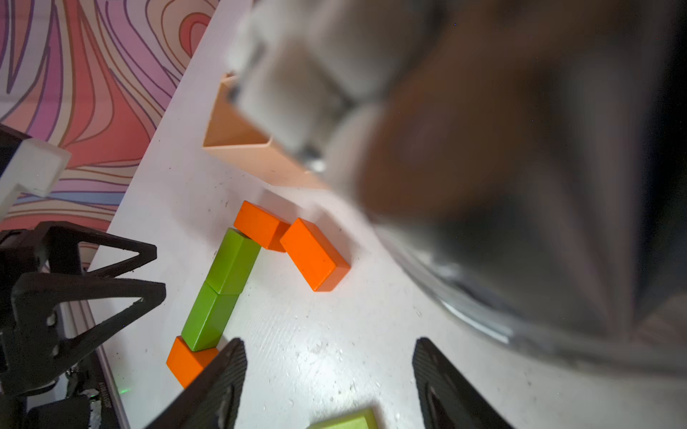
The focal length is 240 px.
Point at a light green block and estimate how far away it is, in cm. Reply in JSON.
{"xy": [237, 254], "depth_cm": 25.0}
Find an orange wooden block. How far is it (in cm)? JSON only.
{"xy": [256, 222], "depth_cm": 24.7}
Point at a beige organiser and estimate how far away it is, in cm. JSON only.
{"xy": [261, 149], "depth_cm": 18.0}
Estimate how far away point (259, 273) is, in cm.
26.7
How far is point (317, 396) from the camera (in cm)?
20.3
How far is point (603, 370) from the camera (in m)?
0.133
